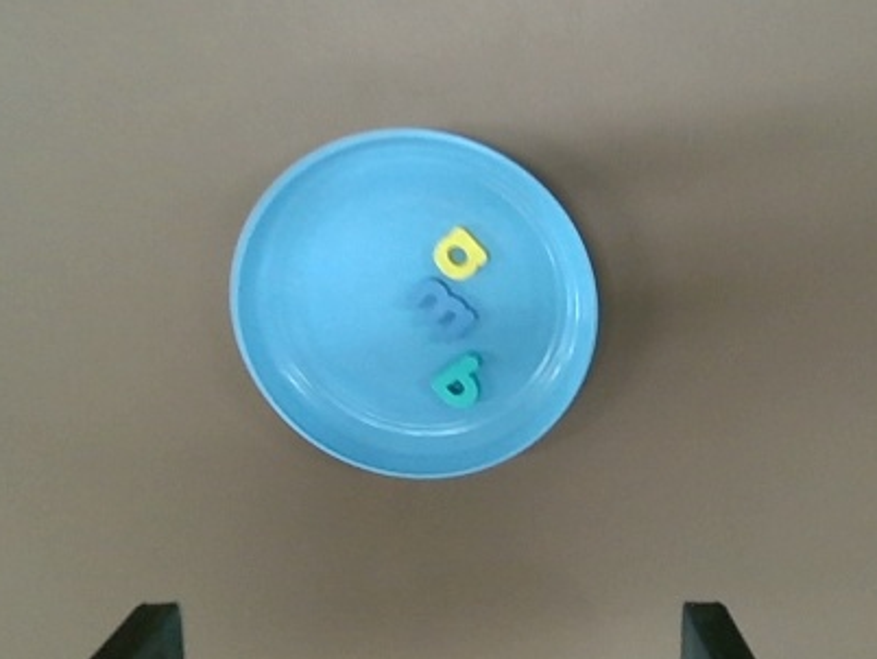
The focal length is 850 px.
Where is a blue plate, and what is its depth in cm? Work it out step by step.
Pixel: (417, 293)
Edge pixels: (232, 303), (596, 303)
Size in pixels = 596 − 232 = 364 px
True size ≈ 19.6 cm
Distance from the camera = focal length × true size ÷ size in pixels = 850 × 19.6 ÷ 364 = 45.8 cm
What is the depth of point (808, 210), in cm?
45.0
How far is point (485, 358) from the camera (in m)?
0.478
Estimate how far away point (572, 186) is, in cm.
45.4
